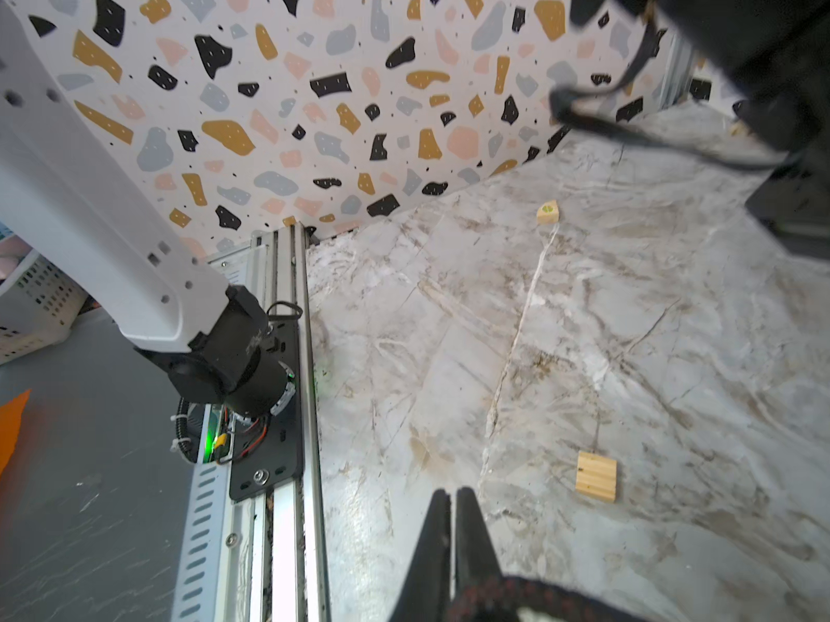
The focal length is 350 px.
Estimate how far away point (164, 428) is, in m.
0.402
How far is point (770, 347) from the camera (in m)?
0.335
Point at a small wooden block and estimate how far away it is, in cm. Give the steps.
Location: (597, 469)
Edges: (577, 475), (615, 479)
Size in the image = √((615 − 577)² + (479 − 475)²) = 38 px
Actual size ≈ 3.0 cm
Depth = focal length × actual size / size in the image = 350 × 3.0 / 38 = 27.6 cm
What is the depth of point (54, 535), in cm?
35.0
